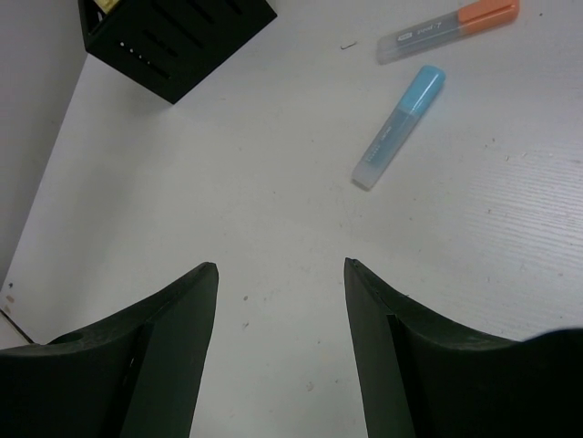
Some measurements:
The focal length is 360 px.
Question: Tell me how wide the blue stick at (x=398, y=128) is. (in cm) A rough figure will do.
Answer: 2 centimetres

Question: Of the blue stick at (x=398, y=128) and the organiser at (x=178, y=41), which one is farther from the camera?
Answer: the organiser

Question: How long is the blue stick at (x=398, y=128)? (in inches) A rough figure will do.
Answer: 5 inches

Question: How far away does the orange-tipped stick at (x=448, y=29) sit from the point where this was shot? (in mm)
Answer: 315 millimetres

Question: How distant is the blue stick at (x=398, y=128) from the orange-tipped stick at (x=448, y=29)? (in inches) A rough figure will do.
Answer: 4 inches

